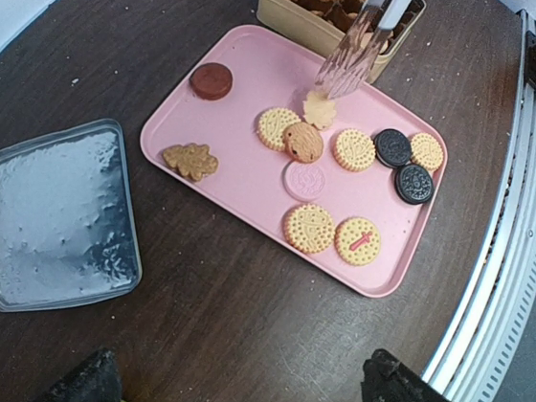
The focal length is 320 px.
Question: how much left or right till im lined up with the dark red cookie near (212, 79)
Answer: left 32 millimetres

Question: How big is the gap between the gripper tips and the pink tray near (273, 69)?
Answer: 339 millimetres

Question: To center the gripper's aim on the dark red cookie near (212, 79), which vertical direction in the camera picture?
Answer: up

